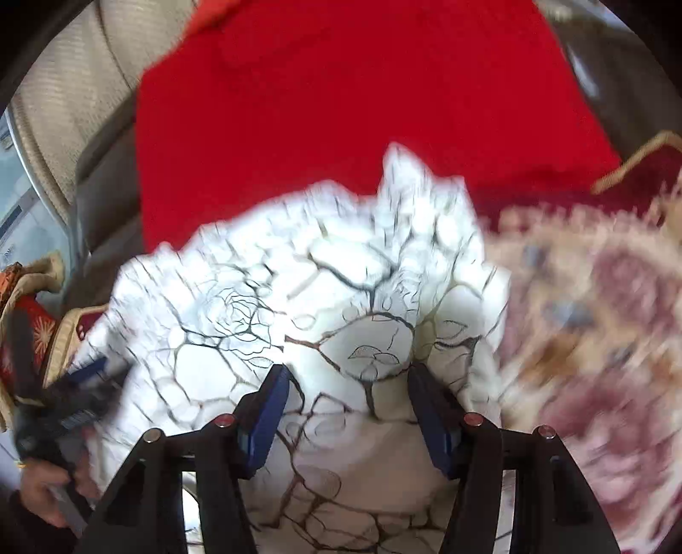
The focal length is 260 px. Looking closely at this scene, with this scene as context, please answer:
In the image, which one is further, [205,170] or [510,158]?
[205,170]

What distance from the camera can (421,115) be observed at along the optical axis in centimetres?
26.8

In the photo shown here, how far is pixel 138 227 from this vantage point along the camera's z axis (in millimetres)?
427

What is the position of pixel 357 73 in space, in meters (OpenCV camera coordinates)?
(0.017, -0.308, 0.264)

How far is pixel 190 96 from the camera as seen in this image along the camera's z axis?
0.315 metres

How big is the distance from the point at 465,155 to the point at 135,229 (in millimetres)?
642

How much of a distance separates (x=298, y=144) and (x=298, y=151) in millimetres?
11

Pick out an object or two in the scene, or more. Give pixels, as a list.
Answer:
- beige cushion [77,85]

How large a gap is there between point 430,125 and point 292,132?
0.189m

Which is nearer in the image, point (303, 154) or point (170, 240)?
point (303, 154)

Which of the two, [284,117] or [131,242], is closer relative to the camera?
[284,117]

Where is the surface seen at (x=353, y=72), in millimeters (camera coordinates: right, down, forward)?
(11, -310, 264)

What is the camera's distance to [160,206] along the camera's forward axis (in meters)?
0.388

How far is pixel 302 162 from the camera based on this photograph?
0.322m

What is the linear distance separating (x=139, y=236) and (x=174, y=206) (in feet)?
0.501

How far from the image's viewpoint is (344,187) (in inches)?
12.53

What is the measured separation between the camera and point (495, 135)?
0.251 metres

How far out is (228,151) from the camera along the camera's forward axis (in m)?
0.338
